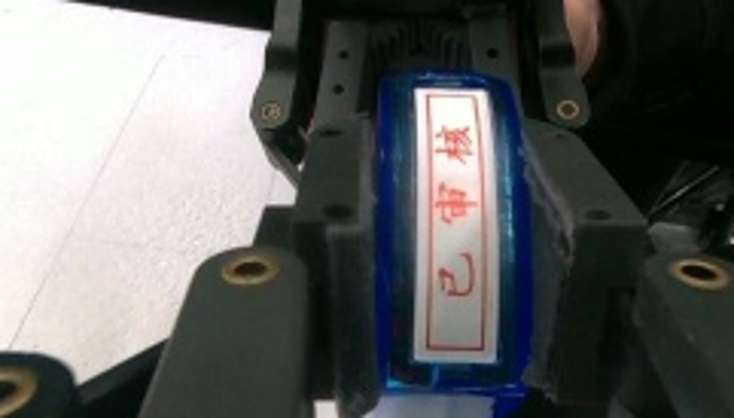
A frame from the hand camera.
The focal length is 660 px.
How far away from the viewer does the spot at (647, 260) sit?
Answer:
3.1 inches.
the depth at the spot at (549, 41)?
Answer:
6.1 inches.
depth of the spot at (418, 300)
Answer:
3.7 inches.
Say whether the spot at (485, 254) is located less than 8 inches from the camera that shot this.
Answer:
Yes.
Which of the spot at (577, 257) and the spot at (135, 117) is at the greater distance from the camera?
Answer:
The spot at (135, 117).
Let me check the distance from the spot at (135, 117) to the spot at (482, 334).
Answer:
14.3 inches.
